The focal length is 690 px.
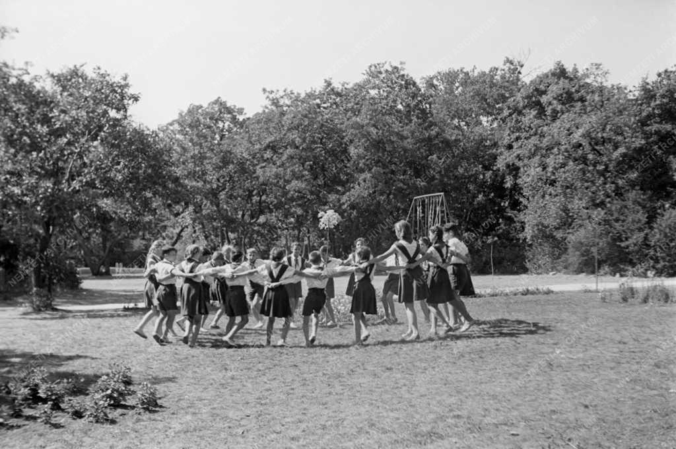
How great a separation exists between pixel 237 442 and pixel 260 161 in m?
41.8

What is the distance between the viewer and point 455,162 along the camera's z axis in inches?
1679

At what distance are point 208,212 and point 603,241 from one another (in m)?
26.3

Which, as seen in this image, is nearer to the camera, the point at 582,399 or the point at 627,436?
the point at 627,436

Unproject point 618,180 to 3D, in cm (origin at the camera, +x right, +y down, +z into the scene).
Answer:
(1341, -210, 3312)

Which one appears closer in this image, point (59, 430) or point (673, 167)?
point (59, 430)

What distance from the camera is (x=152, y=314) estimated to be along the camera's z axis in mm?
12312

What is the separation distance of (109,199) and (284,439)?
14.6 meters

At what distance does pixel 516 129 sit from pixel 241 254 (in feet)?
103

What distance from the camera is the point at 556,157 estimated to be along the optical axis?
34969 millimetres

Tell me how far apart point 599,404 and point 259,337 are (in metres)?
7.26

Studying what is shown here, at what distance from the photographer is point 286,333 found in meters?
11.7

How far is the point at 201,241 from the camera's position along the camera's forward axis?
51.0m

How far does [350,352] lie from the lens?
11.0 m

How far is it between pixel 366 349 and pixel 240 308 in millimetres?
2429

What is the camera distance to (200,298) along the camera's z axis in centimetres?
1180

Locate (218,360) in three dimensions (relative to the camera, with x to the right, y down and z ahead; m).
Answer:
(-1.82, 2.08, 10.58)

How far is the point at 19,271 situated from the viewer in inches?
1078

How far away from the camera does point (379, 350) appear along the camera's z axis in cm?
1100

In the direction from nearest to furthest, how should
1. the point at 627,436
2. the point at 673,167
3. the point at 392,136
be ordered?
the point at 627,436 < the point at 673,167 < the point at 392,136

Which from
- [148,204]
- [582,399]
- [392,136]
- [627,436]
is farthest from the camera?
[392,136]

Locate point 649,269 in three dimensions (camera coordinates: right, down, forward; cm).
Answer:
(1234, 179, 2752)

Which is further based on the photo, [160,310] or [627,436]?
[160,310]
